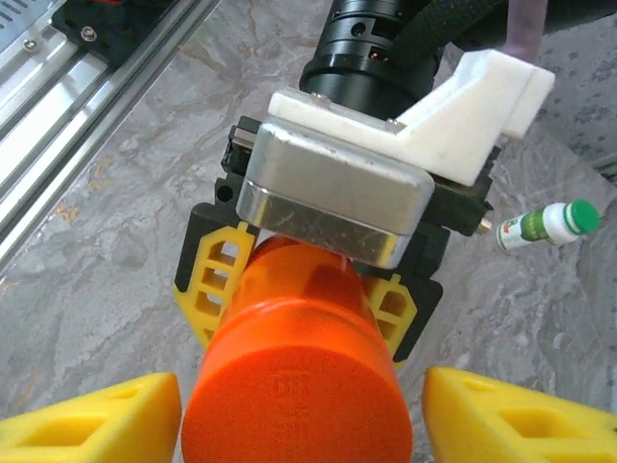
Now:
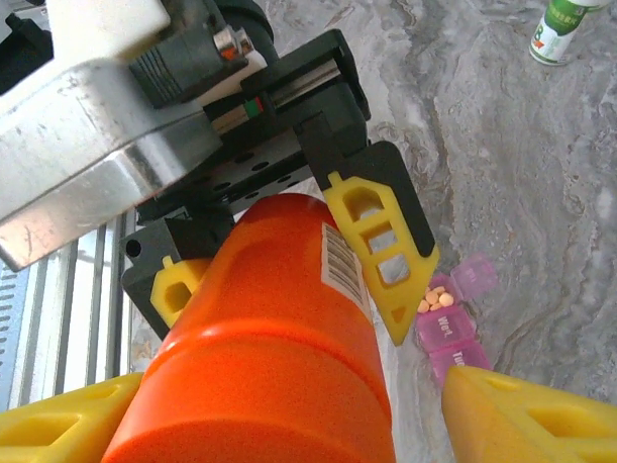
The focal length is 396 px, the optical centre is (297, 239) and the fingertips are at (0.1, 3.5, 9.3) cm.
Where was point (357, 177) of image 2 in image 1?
[407, 289]
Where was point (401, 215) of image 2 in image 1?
[405, 329]
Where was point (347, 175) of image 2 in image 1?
[403, 283]
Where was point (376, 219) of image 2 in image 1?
[390, 319]
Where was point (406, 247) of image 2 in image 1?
[390, 347]
